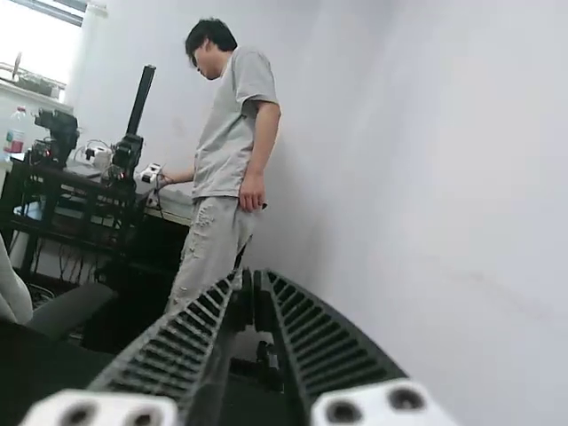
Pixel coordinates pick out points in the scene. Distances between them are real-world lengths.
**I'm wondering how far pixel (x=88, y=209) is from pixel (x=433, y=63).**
4.2 ft.

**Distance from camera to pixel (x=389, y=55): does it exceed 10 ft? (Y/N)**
N.

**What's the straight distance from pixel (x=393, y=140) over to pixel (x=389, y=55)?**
1.5 ft.

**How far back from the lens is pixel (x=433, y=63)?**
4.3 ft.

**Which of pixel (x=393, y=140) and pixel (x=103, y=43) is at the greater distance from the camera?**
Pixel (x=103, y=43).

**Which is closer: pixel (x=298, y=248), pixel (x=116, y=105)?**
Pixel (x=298, y=248).

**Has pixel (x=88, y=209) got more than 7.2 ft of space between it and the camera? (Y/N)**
N.

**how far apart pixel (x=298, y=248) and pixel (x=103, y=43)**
5.0 ft.

